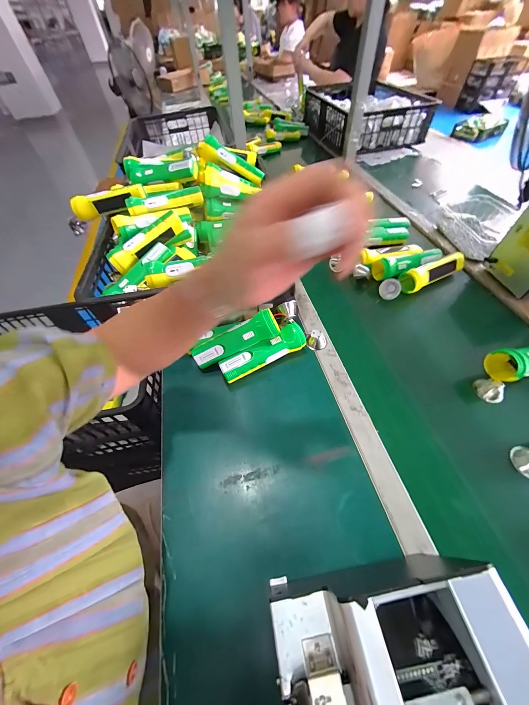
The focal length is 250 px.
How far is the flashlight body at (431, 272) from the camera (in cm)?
57.7
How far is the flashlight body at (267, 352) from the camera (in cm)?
46.9
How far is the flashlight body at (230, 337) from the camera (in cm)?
46.6
